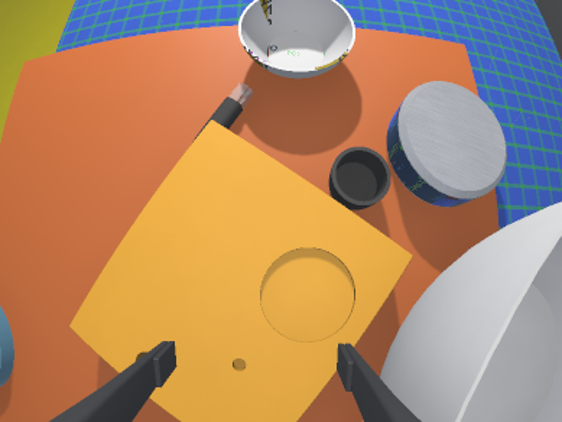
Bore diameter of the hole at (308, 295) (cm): 5 cm
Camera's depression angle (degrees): 79°
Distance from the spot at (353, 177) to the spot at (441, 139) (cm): 6 cm
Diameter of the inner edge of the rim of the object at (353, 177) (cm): 3 cm
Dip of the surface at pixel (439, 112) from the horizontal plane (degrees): 0°
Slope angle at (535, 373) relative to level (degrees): 0°
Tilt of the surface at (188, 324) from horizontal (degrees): 0°
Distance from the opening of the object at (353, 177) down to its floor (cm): 2 cm
